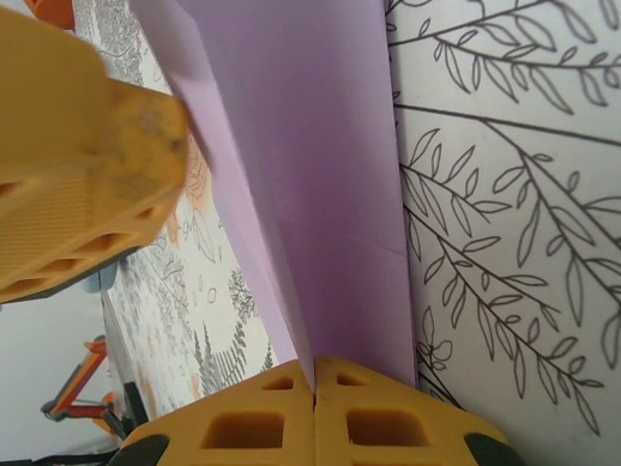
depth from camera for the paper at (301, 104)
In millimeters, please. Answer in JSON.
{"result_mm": 80}

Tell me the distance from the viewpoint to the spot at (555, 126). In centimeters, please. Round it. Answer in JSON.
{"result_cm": 5}

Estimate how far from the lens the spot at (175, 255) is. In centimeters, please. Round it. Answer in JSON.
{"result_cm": 23}

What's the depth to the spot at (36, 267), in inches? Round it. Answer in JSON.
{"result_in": 4}

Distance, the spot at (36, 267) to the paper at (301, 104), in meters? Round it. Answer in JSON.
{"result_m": 0.06}

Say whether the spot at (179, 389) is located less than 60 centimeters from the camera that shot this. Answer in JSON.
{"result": true}

